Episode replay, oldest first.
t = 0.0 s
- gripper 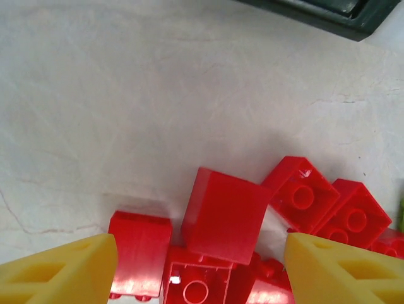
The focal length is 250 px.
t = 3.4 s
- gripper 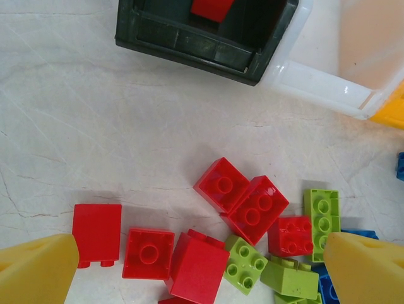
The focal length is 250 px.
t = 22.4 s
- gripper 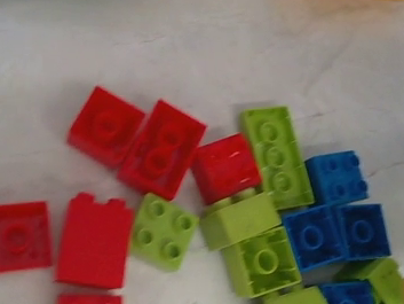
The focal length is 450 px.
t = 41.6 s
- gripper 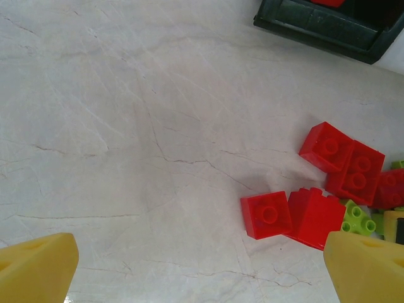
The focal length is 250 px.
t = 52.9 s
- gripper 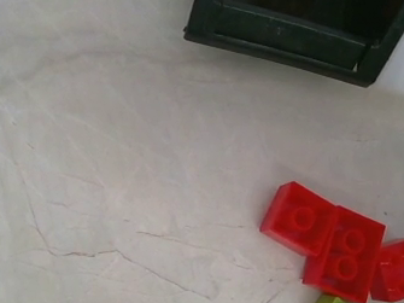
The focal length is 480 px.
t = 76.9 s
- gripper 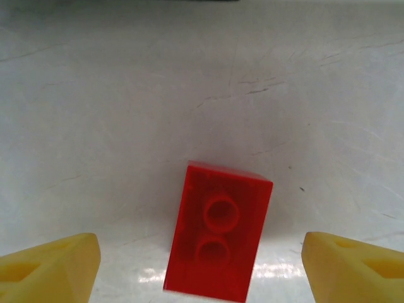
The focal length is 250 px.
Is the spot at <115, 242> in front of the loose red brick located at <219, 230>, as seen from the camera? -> nope
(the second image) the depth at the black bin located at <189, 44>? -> 19.0 cm
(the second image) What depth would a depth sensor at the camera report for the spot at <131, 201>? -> 19.4 cm
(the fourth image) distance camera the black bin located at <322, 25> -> 21.1 cm
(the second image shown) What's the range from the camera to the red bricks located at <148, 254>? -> 17.2 cm
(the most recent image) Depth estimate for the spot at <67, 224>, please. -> 11.1 cm
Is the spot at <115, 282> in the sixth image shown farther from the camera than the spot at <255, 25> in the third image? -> nope
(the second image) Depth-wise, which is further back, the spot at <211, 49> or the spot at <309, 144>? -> the spot at <309, 144>
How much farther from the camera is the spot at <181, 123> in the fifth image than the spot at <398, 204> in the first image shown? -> 11.8 cm
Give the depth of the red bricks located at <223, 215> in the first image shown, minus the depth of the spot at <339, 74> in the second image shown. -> -16.1 cm
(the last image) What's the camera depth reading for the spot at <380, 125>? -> 11.2 cm
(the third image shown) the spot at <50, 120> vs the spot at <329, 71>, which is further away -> the spot at <329, 71>
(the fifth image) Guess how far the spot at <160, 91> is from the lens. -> 28.9 cm
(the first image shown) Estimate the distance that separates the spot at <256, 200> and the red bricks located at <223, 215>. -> 1.7 cm
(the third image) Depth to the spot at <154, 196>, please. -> 23.6 cm
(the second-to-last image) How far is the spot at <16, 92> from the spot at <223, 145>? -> 12.6 cm
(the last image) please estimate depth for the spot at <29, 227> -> 11.1 cm
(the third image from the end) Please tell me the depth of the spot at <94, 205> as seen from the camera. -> 19.4 cm
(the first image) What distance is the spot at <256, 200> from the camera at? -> 11.9 cm
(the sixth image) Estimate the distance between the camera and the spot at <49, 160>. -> 10.9 cm
